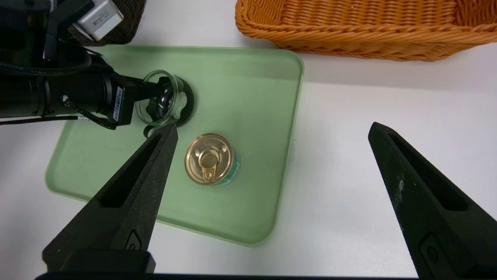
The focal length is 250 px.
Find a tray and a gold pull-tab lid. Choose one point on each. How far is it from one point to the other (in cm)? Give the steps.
Tray: pixel (244, 81), depth ≈ 37.5 cm
Gold pull-tab lid: pixel (209, 158), depth ≈ 31.5 cm
Gap in the image plane ≈ 11.9 cm
Depth gap = 37.5 - 31.5 = 6.0 cm
Total distance = sqrt(gap in the image plane^2 + depth gap^2) = sqrt(11.9^2 + 6.0^2) = 13.3 cm
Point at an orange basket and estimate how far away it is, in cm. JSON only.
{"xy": [390, 29], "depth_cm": 25.2}
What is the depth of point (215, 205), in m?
0.331
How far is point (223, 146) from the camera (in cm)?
31.4
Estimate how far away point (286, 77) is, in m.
0.360
